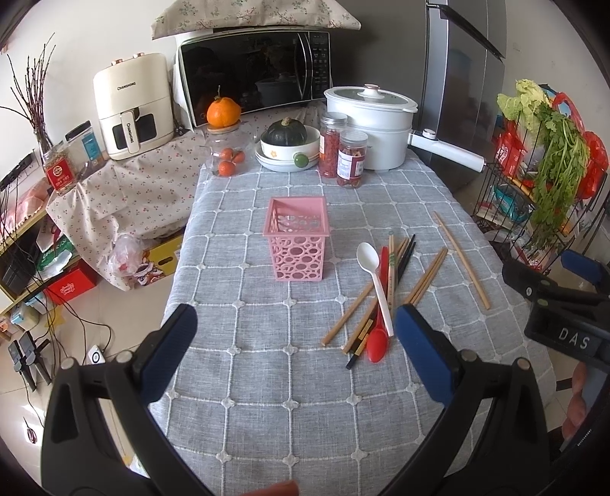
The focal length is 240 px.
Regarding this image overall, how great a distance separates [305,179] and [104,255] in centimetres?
69.6

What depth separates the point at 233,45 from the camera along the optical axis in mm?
428

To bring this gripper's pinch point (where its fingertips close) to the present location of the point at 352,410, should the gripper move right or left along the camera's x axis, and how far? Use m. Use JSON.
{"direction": "right", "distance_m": 0.064}

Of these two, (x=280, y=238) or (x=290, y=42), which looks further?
(x=290, y=42)

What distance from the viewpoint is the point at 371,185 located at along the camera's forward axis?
49.8 cm

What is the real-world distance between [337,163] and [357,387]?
1.371 feet

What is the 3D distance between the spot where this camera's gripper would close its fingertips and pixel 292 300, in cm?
19.0

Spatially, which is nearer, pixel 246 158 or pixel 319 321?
pixel 319 321

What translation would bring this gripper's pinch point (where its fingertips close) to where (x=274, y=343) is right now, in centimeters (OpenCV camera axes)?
(-2.5, 9.3, 13.8)

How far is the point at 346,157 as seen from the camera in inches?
17.38

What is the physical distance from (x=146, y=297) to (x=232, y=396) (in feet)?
2.049

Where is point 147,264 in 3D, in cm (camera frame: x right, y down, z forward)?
(-47.9, 8.0, 65.3)

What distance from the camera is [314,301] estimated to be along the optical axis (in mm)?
311

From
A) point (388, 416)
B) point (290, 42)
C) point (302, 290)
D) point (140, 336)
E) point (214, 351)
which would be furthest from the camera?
point (140, 336)

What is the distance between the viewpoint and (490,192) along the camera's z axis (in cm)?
48.8

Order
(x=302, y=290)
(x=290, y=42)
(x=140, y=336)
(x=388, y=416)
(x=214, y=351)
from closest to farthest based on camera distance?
1. (x=388, y=416)
2. (x=214, y=351)
3. (x=302, y=290)
4. (x=290, y=42)
5. (x=140, y=336)

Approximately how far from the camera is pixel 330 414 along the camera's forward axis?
20.1 centimetres

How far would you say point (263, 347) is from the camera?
0.868 feet

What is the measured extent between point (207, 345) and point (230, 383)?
59mm

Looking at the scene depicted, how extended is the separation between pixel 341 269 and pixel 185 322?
0.927ft

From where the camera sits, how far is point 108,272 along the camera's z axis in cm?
60.8

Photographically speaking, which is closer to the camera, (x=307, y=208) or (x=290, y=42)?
(x=307, y=208)

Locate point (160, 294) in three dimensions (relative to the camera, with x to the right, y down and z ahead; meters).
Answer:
(-0.450, 0.182, 0.680)

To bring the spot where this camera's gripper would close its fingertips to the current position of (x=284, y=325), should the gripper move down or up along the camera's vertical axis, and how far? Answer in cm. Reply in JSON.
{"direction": "down", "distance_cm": 7.5}

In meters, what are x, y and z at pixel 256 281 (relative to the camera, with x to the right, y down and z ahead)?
(-0.056, 0.061, 0.339)

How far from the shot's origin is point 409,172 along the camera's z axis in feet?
1.759

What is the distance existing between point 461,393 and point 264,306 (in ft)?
0.925
